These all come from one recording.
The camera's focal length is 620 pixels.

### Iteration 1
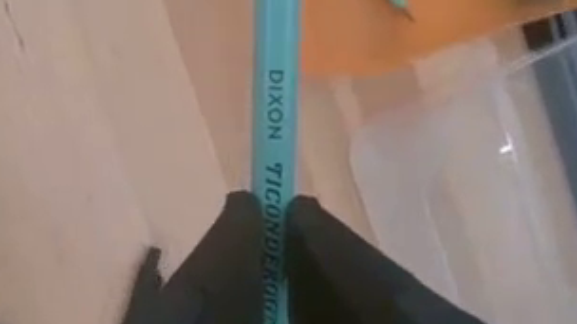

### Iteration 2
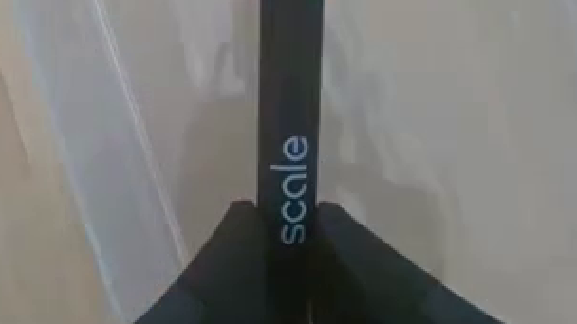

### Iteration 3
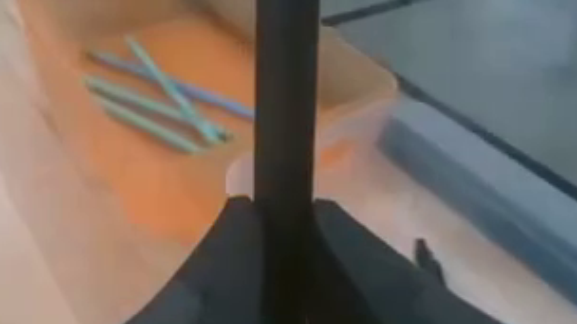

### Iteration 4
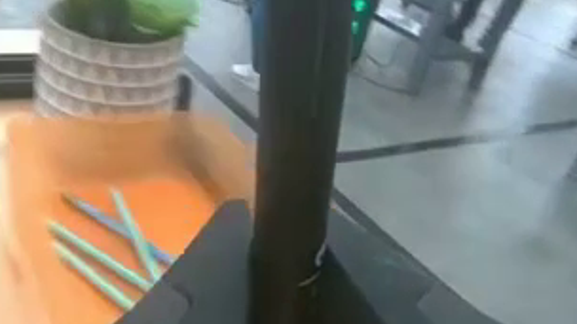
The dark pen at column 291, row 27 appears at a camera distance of 7.2 centimeters.
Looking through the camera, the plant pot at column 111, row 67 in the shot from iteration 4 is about 52.0 centimeters away.
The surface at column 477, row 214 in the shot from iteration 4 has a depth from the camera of 256.4 centimeters.
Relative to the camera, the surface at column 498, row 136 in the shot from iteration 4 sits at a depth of 337.0 centimeters.
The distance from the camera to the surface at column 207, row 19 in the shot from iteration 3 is 59.4 centimeters.
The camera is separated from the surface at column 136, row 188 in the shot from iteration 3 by 35.1 centimeters.
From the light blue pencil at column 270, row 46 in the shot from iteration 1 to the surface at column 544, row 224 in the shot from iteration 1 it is 38.6 centimeters.
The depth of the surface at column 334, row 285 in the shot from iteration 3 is 8.2 centimeters.
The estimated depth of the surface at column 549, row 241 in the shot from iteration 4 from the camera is 252.5 centimeters.
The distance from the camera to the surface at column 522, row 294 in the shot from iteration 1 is 42.4 centimeters.
